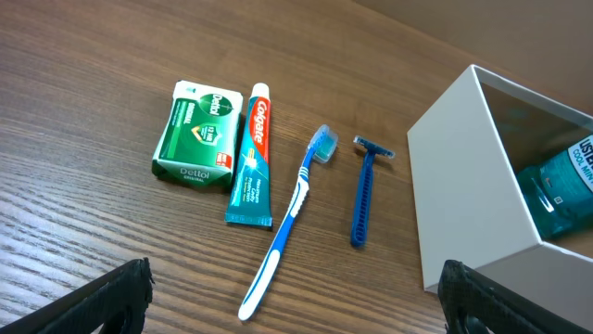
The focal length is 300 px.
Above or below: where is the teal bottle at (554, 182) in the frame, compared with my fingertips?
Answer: In the frame, the teal bottle at (554, 182) is above the fingertips.
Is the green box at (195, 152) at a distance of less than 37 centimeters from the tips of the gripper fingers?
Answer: Yep
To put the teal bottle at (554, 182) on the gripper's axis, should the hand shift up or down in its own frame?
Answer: Move the gripper down.
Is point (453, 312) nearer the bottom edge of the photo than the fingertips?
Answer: Yep.
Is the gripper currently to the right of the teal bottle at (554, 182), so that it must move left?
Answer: Nope
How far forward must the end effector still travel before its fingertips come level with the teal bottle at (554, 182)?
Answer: 199 millimeters more.
